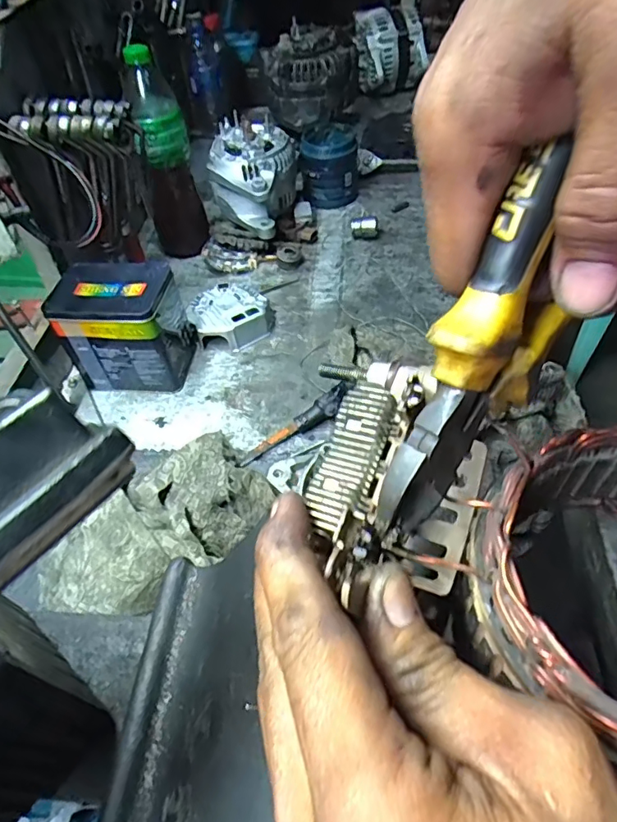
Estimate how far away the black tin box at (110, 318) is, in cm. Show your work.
Opposite edges: (50, 326), (192, 326)
Real size ≈ 17.1 cm
Size in the image = 192 − 50 = 142 px
Focal length ≈ 520 px
Distance from the camera = focal length × real size / size in the image = 520 × 17.1 / 142 = 62.6 cm
